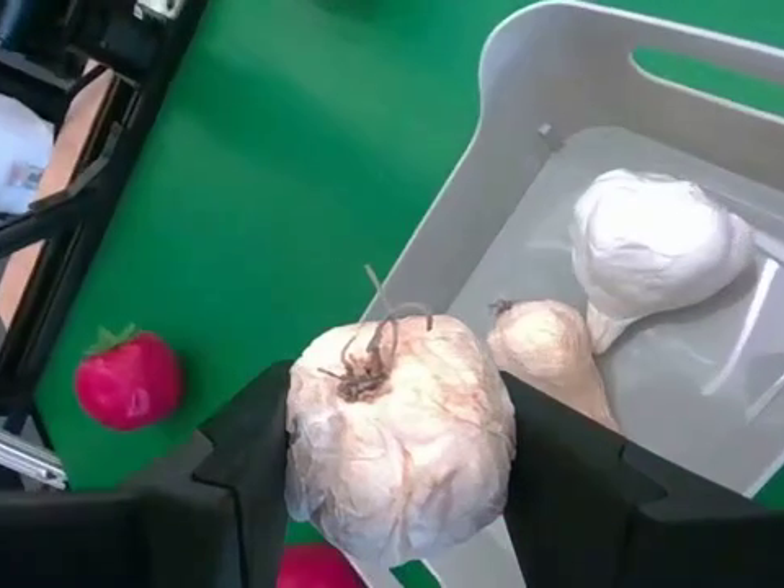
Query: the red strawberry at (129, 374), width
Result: 0.066 metres.
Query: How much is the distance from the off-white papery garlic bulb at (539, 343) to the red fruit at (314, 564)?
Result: 0.149 metres.
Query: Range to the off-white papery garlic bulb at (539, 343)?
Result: 0.200 metres.
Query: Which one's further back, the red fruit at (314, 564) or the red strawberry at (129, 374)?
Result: The red strawberry.
